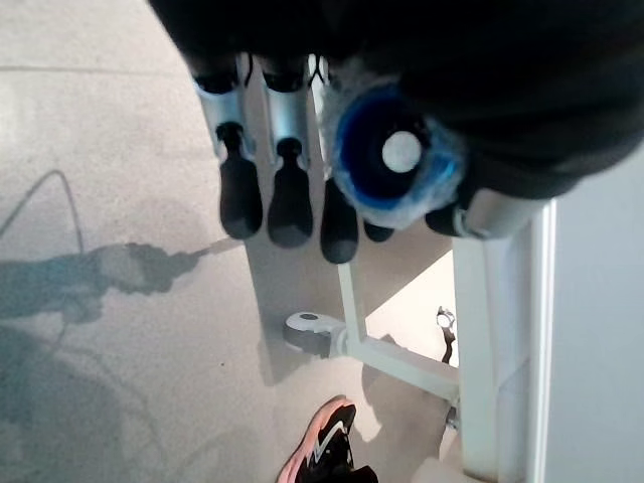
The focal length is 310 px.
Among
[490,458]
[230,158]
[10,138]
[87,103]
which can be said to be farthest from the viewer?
[87,103]

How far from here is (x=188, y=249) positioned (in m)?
0.53

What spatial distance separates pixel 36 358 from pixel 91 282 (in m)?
0.12

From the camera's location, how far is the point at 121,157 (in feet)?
1.52

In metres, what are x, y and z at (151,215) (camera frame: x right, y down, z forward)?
(-0.276, -0.066, 0.494)

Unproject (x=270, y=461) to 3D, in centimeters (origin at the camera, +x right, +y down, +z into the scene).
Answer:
(-12.2, 42.6, 66.4)

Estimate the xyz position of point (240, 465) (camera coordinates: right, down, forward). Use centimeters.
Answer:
(-17.0, 40.4, 61.7)

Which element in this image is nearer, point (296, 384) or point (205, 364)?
point (205, 364)

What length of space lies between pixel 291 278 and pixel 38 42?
1.668 feet

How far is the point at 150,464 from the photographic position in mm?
514

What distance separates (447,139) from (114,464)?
641 millimetres

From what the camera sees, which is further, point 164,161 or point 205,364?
point 205,364

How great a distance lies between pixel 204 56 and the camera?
0.287ft

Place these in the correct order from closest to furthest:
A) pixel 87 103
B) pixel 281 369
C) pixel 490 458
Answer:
pixel 490 458 → pixel 87 103 → pixel 281 369

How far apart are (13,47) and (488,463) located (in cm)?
73.0

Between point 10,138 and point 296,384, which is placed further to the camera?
point 296,384

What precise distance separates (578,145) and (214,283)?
568mm

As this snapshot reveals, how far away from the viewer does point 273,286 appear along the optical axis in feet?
2.10

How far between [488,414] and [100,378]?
51.7 cm

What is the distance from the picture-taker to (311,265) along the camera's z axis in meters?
0.70

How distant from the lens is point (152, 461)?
0.52 meters

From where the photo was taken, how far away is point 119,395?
48.2 cm

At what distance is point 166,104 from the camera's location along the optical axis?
1.616 ft
